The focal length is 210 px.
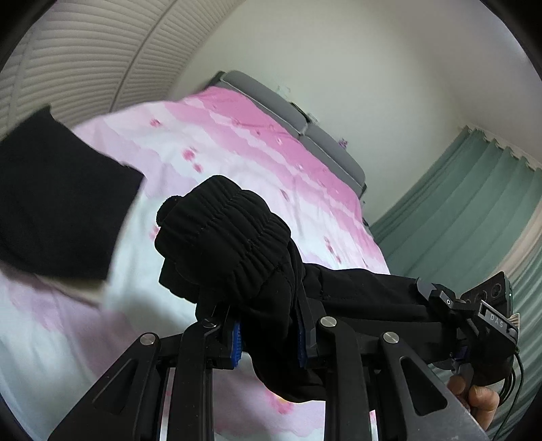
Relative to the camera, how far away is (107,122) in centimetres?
40.9

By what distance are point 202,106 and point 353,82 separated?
5.483ft

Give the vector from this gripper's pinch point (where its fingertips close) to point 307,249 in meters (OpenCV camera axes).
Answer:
(0.125, 0.027, 0.527)

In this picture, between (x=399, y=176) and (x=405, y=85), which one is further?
(x=399, y=176)

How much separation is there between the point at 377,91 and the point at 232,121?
5.755ft

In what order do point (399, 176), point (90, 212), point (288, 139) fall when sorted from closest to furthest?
point (90, 212), point (288, 139), point (399, 176)

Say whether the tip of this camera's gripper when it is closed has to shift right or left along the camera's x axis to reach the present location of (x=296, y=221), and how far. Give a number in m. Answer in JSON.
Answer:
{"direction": "right", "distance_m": 0.104}

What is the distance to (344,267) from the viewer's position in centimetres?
74.1

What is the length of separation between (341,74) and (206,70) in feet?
4.57

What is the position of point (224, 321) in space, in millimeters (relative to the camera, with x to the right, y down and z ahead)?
(-18, 38, 80)

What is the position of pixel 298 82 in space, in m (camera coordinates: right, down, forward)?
(0.306, -1.479, 1.697)

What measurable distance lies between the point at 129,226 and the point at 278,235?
1.124 ft

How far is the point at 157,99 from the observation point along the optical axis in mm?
1546

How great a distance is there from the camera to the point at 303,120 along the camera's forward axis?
174.8 cm

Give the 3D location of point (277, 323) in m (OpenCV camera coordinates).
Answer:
(0.004, 0.039, 0.082)

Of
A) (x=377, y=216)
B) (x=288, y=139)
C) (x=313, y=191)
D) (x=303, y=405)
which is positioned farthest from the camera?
(x=377, y=216)

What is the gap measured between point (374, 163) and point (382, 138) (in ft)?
1.05

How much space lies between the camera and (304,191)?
1.05 meters

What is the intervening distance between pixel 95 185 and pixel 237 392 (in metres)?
0.41

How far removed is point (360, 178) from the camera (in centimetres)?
202.8

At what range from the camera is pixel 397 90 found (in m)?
1.61

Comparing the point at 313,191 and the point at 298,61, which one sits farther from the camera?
the point at 298,61

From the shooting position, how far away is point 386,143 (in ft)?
6.53

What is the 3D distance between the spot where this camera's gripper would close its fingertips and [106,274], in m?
0.22

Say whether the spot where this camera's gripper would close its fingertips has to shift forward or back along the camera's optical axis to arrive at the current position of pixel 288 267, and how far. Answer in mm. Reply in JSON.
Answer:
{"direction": "back", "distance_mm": 39}

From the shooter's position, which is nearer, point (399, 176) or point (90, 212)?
point (90, 212)

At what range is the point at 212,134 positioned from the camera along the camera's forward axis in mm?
836
